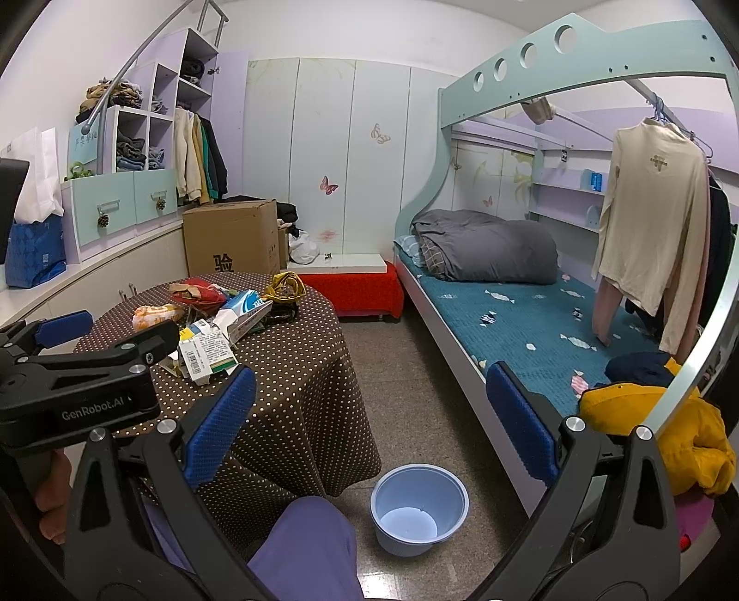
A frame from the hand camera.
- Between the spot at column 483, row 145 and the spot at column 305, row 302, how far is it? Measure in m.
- It's about 2.0 m.
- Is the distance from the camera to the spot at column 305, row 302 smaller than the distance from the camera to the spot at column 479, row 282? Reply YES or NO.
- YES
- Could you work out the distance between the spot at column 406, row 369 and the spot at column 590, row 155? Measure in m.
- Looks like 1.9 m.
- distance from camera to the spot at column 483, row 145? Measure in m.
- The depth is 1.9 m.
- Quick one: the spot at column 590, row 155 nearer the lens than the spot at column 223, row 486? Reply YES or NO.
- NO
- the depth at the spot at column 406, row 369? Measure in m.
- 1.5 m or so.
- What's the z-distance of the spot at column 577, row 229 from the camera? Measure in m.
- 1.6 m, roughly.
